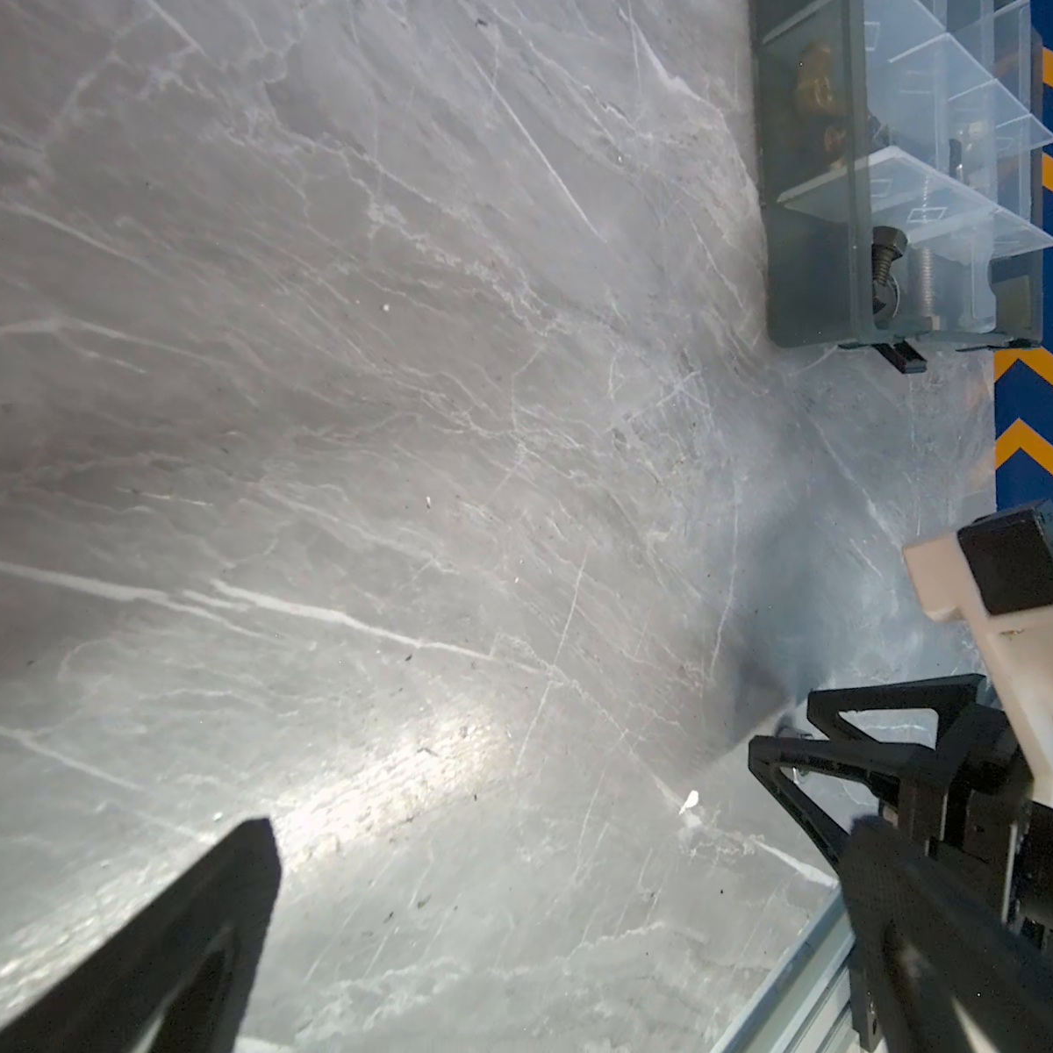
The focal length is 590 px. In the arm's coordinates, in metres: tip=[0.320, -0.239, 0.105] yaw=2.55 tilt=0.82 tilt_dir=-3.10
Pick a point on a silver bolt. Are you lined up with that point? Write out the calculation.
Silver bolt: at (927, 278)
Spot straight below the gripper: (357, 712)
Error right in the image ≈ 0.344 m
Error up in the image ≈ 0.183 m
Image right, in the arm's axes = (cos(yaw), sin(yaw)) = (cos(2.55), sin(2.55)) = (-0.830, 0.558)
Image up, in the arm's axes = (-sin(yaw), cos(yaw)) = (-0.558, -0.830)
Move = error right × image right + error up × image up = 0.344 × (-0.830, 0.558) + 0.183 × (-0.558, -0.830) = (-0.388, 0.040) m
Target = tip + move = (0.320, -0.239) + (-0.388, 0.040) = (-0.068, -0.199) m
Distance to move = √((-0.388)² + 0.040²) = 0.390 m
Lined up (within 0.02 m)? 0.390 ≥ 0.02, so no
